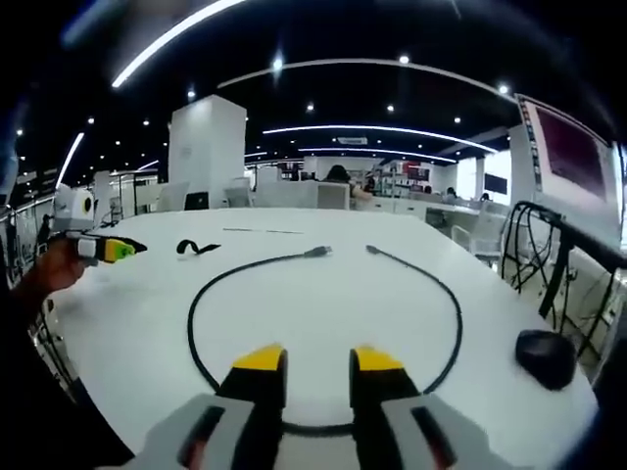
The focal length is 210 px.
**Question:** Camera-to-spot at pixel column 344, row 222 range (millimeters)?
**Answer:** approx. 742 mm

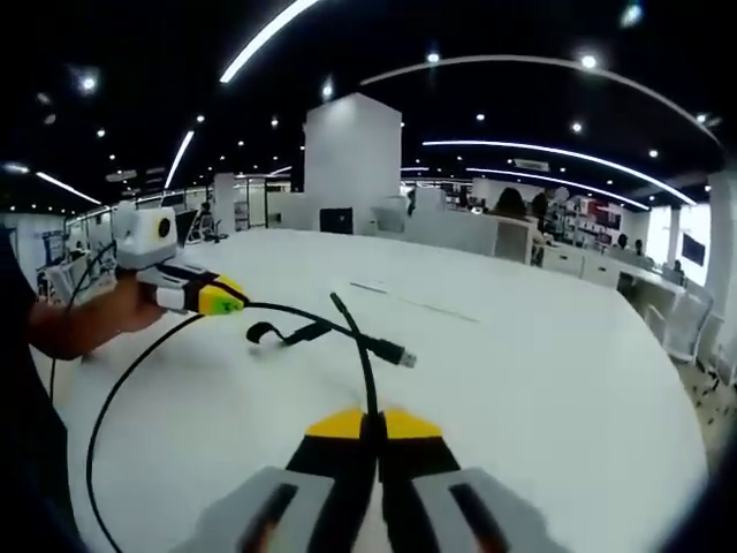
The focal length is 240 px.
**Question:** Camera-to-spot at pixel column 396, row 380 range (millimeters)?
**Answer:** approx. 235 mm

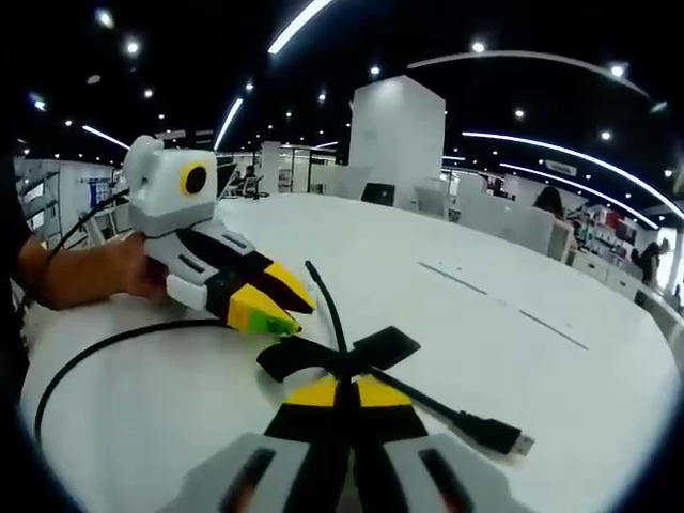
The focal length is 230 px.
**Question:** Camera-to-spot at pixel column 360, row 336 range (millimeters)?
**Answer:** approx. 177 mm

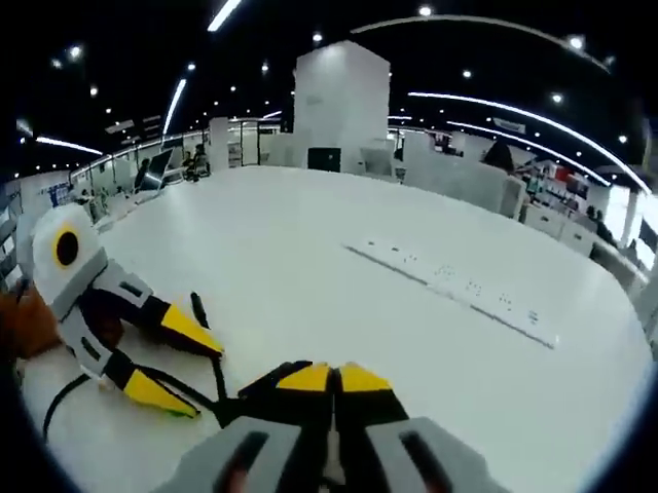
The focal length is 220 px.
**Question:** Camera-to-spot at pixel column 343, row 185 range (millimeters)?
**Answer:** approx. 703 mm

